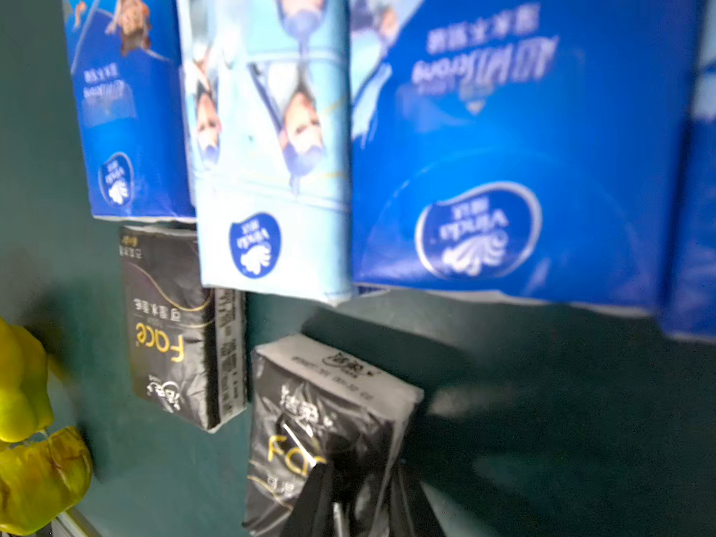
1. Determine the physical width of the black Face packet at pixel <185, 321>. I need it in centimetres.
The physical width of the black Face packet at pixel <185, 321> comes out to 4.5cm.
